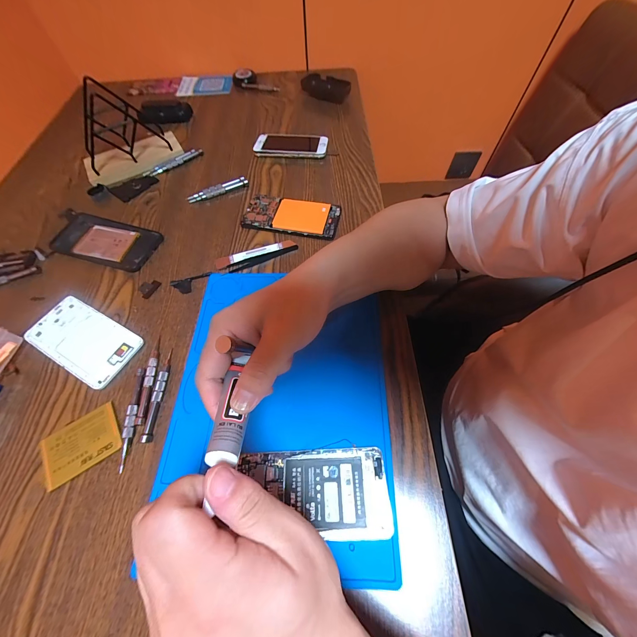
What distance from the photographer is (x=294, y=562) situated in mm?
139

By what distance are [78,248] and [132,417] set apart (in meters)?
0.292

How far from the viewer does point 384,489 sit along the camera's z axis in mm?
257

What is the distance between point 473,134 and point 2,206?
1.134 m

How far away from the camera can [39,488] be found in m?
0.271

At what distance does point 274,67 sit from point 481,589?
1.105 m

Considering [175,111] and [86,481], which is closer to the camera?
[86,481]

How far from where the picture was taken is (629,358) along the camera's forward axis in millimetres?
207

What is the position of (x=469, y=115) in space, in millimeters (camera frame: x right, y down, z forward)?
(419, -565, 767)

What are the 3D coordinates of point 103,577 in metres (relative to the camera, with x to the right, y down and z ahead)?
(-0.185, 0.222, 0.237)

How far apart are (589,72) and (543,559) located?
0.923 meters

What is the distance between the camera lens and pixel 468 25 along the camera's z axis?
51.6 cm

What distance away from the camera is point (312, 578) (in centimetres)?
14.0

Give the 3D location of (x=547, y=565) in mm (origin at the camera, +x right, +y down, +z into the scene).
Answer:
(234, 253, 283)

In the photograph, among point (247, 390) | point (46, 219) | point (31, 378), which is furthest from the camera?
point (46, 219)

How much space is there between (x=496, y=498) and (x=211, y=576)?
351 mm

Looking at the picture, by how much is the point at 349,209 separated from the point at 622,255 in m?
0.319

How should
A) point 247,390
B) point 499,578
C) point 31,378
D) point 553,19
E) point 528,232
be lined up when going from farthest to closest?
point 553,19 → point 499,578 → point 31,378 → point 528,232 → point 247,390

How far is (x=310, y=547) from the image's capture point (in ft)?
0.491

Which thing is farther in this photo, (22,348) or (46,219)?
(46,219)

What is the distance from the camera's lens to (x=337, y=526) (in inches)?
9.53

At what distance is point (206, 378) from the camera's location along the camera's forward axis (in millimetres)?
193
